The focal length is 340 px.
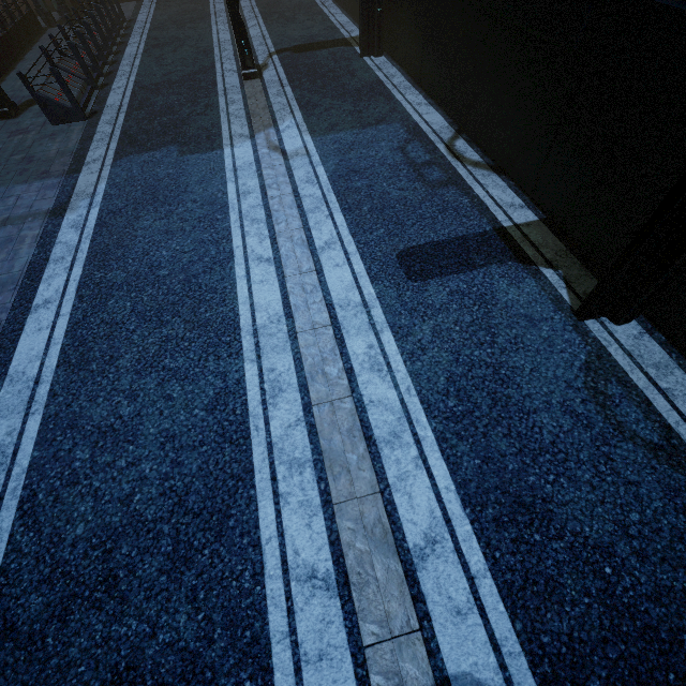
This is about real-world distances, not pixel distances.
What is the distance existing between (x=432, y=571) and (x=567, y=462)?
6.62 feet

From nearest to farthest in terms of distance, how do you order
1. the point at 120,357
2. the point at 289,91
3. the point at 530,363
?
1. the point at 530,363
2. the point at 120,357
3. the point at 289,91

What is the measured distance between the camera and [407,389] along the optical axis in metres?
4.65

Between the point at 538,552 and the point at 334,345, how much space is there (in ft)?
11.1

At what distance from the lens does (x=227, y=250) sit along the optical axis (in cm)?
650

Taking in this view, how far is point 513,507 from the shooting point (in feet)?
12.4

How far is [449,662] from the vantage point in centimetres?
312

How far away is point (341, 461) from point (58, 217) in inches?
320

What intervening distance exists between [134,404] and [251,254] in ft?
10.5

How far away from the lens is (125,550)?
12.3 ft

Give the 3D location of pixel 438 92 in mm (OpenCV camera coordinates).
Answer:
(2585, -6744, 9242)

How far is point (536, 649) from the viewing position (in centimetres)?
312

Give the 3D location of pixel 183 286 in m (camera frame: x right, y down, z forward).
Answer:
(-2.79, -0.99, 6.01)

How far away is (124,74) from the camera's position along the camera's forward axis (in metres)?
12.3

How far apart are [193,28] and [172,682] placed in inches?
840

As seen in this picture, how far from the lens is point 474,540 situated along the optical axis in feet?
11.9

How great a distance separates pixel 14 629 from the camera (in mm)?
3406

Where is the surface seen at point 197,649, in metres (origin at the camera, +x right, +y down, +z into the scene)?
(-1.37, 2.90, 3.25)

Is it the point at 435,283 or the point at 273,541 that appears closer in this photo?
the point at 273,541

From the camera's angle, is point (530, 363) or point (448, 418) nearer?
point (448, 418)

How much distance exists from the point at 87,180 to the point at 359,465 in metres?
9.28

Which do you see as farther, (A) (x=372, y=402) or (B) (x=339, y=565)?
(A) (x=372, y=402)

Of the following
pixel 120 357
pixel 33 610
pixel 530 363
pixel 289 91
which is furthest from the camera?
pixel 289 91
